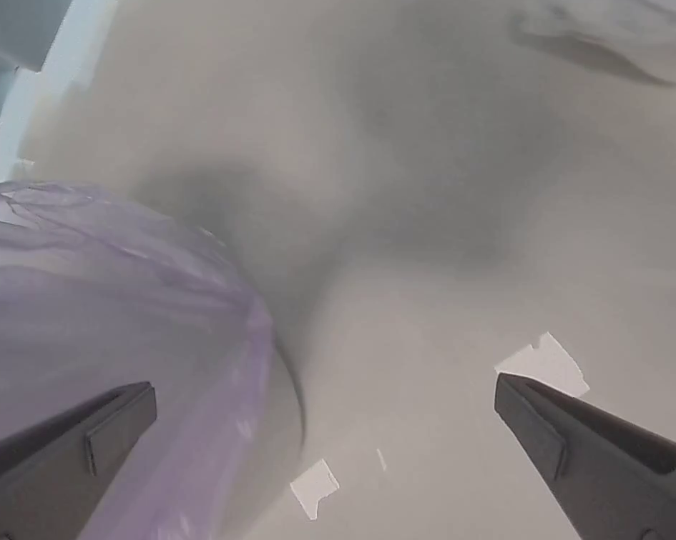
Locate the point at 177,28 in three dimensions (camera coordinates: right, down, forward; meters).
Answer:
(-0.160, -0.232, 0.296)

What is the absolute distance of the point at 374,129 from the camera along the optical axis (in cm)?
22.4

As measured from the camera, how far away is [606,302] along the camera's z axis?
17.6 cm

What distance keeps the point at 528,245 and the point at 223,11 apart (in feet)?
1.034

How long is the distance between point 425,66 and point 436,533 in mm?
300

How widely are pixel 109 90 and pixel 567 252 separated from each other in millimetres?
449

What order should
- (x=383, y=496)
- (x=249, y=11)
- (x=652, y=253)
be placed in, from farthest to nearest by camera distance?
(x=249, y=11)
(x=383, y=496)
(x=652, y=253)

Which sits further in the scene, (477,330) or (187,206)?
(187,206)

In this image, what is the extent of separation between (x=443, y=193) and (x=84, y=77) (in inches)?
17.60

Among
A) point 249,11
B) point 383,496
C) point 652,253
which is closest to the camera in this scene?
point 652,253

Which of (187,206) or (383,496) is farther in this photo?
(187,206)

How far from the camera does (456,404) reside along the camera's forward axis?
0.686ft

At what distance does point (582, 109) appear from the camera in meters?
0.175

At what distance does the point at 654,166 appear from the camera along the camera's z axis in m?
0.161

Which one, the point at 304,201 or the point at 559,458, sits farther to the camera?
the point at 304,201

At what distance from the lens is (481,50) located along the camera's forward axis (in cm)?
19.5

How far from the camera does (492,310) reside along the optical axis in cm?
20.0

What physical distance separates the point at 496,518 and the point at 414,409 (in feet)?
0.291

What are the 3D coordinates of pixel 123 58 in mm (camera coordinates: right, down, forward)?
(-241, -227, 329)

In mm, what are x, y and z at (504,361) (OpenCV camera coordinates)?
(93, 53, 198)

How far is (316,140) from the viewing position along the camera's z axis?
0.239 metres

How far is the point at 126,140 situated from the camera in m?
0.317

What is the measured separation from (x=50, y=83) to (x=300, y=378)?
1.742 ft
